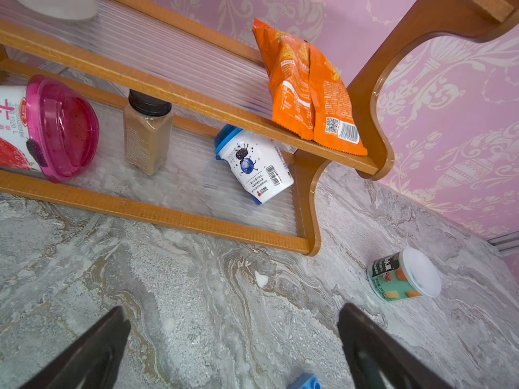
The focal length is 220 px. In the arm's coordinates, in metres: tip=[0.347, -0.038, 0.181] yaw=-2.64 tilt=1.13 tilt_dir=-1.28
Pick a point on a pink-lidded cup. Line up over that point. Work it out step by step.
Pink-lidded cup: pixel (30, 127)
Going straight down, the gripper lands at: (166, 339)
Offset right in the picture ≈ -0.160 m
Offset up in the picture ≈ 0.145 m
Picture right, in the arm's axes = (cos(yaw), sin(yaw)) = (cos(-2.64), sin(-2.64)) = (-0.877, -0.481)
Picture up, in the arm's axes = (-sin(yaw), cos(yaw)) = (0.481, -0.877)
Move = offset right × picture right + offset up × picture up = -0.160 × (-0.877, -0.481) + 0.145 × (0.481, -0.877) = (0.210, -0.050) m
New position = tip + move = (0.347, -0.038) + (0.210, -0.050) = (0.557, -0.088) m
Distance to move = √(0.210² + (-0.050)²) = 0.216 m
Already lined up (within 0.02 m)? 0.216 ≥ 0.02, so no
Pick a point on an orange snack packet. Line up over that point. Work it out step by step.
Orange snack packet: pixel (285, 52)
Going straight down, the gripper lands at: (166, 339)
Offset right in the picture ≈ 0.043 m
Offset up in the picture ≈ 0.215 m
Picture right, in the arm's axes = (cos(yaw), sin(yaw)) = (cos(-2.64), sin(-2.64)) = (-0.877, -0.481)
Picture up, in the arm's axes = (-sin(yaw), cos(yaw)) = (0.481, -0.877)
Move = offset right × picture right + offset up × picture up = 0.043 × (-0.877, -0.481) + 0.215 × (0.481, -0.877) = (0.066, -0.209) m
New position = tip + move = (0.347, -0.038) + (0.066, -0.209) = (0.413, -0.247) m
Distance to move = √(0.066² + (-0.209)²) = 0.219 m
Already lined up (within 0.02 m)? 0.219 ≥ 0.02, so no
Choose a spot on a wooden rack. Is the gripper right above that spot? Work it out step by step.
Wooden rack: pixel (475, 17)
Going straight down, the gripper lands at: (166, 339)
Offset right in the picture ≈ 0.169 m
Offset up in the picture ≈ 0.204 m
Picture right, in the arm's axes = (cos(yaw), sin(yaw)) = (cos(-2.64), sin(-2.64)) = (-0.877, -0.481)
Picture up, in the arm's axes = (-sin(yaw), cos(yaw)) = (0.481, -0.877)
Move = offset right × picture right + offset up × picture up = 0.169 × (-0.877, -0.481) + 0.204 × (0.481, -0.877) = (-0.050, -0.260) m
New position = tip + move = (0.347, -0.038) + (-0.050, -0.260) = (0.297, -0.298) m
Distance to move = √((-0.050)² + (-0.260)²) = 0.265 m
Lined up (within 0.02 m)? 0.265 ≥ 0.02, so no
